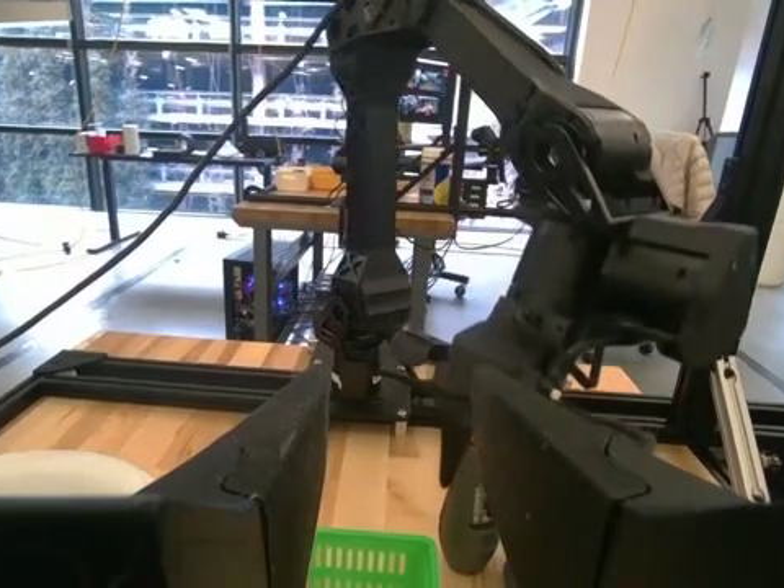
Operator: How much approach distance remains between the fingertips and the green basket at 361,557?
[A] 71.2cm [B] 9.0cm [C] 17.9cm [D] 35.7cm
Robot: C
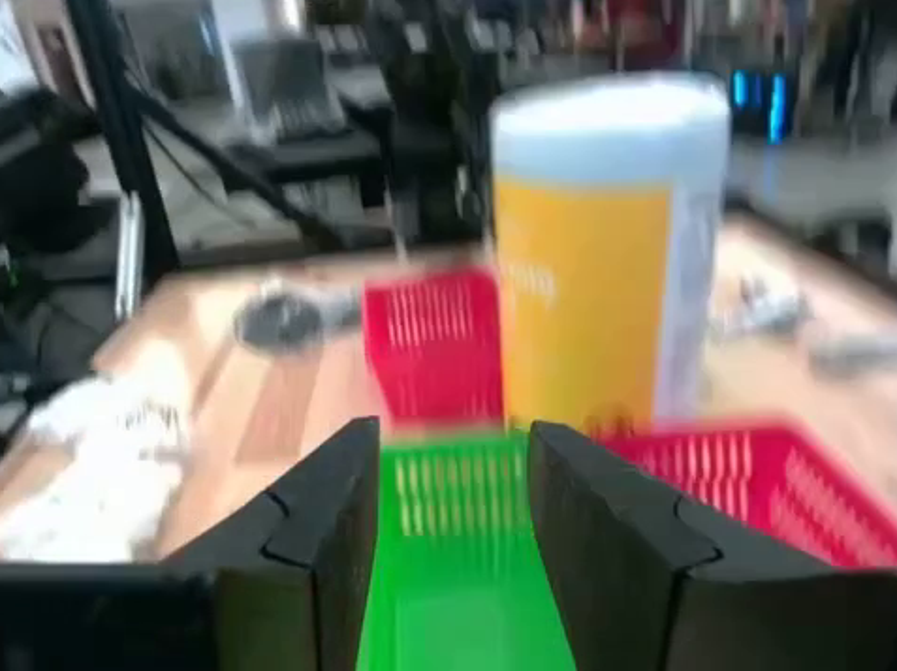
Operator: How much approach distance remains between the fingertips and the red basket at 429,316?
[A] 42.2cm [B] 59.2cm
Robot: A
